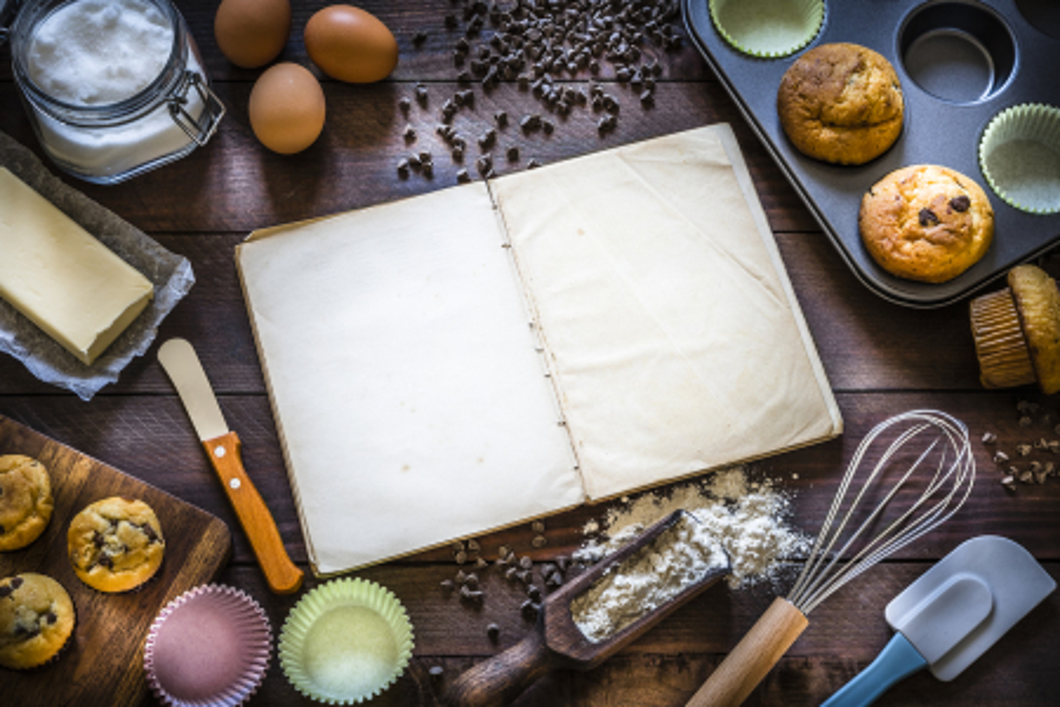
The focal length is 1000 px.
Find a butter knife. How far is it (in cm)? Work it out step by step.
Pixel: (229, 465)
Edges: (170, 340), (290, 592)
Apparent size = sqrt((290 - 170)^2 + (592 - 340)^2) = 279 px
Real size: about 15.7 cm
Depth = focal length * real size / apparent size = 1000 * 15.7 / 279 = 56.3 cm
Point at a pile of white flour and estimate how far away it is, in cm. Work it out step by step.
Pixel: (717, 519)
Edges: (587, 524), (809, 538)
Apparent size = sqrt((809 - 587)^2 + (538 - 524)^2) = 222 px
Real size: about 12.7 cm
Depth = focal length * real size / apparent size = 1000 * 12.7 / 222 = 57.2 cm
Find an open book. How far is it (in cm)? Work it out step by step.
Pixel: (528, 347)
Edges: (274, 404), (787, 286)
Apparent size = sqrt((787 - 274)^2 + (404 - 286)^2) = 526 px
Real size: about 30.8 cm
Depth = focal length * real size / apparent size = 1000 * 30.8 / 526 = 58.6 cm
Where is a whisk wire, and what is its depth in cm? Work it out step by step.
Pixel: (905, 524)
Edges: (795, 604), (962, 423)
Apparent size = sqrt((962 - 795)^2 + (604 - 423)^2) = 246 px
Real size: about 14.3 cm
Depth = focal length * real size / apparent size = 1000 * 14.3 / 246 = 58.1 cm
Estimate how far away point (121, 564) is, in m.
0.517
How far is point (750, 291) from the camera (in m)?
0.594
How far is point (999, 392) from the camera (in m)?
0.596
